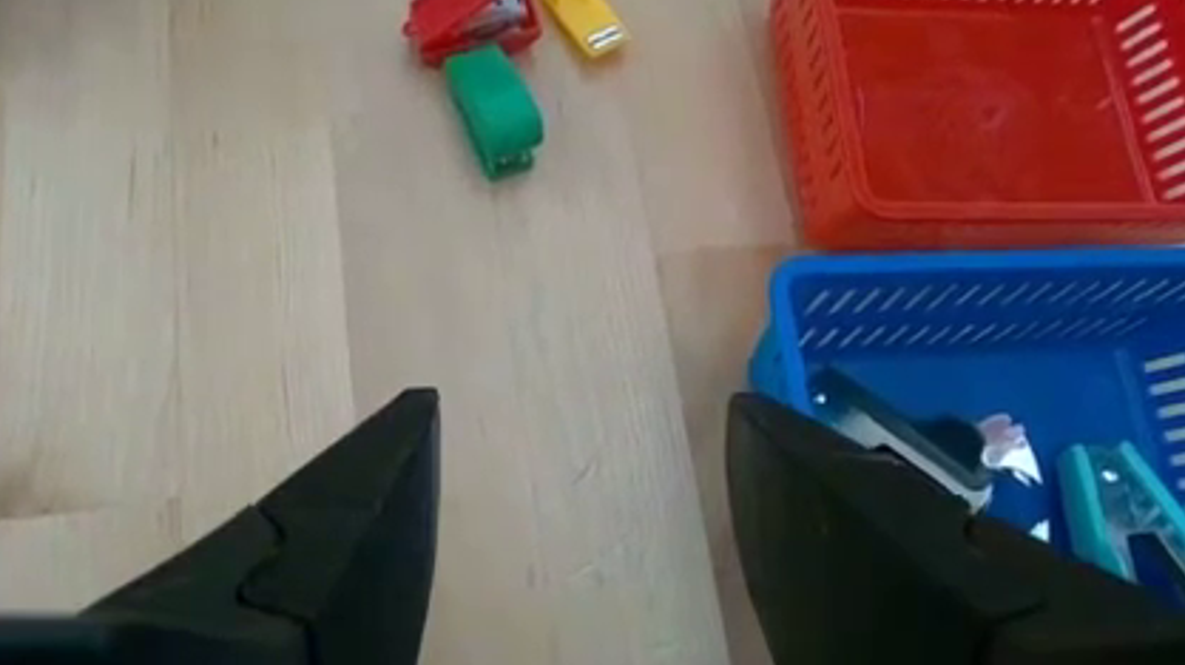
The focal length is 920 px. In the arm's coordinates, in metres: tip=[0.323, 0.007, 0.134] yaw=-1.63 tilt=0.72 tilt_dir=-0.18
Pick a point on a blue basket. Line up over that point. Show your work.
Blue basket: at (1169, 350)
Going straight down, the gripper lands at: (484, 533)
Gap right in the picture ≈ 0.204 m
Gap up in the picture ≈ 0.053 m
Picture right, in the arm's axes = (cos(yaw), sin(yaw)) = (cos(-1.63), sin(-1.63)) = (-0.059, -0.998)
Picture up, in the arm's axes = (-sin(yaw), cos(yaw)) = (0.998, -0.059)
Move = gap right × picture right + gap up × picture up = 0.204 × (-0.059, -0.998) + 0.053 × (0.998, -0.059) = (0.041, -0.207) m
New position = tip + move = (0.323, 0.007) + (0.041, -0.207) = (0.364, -0.200) m
Distance to move = √(0.041² + (-0.207)²) = 0.211 m
Already lined up (within 0.02 m)? 0.211 ≥ 0.02, so no
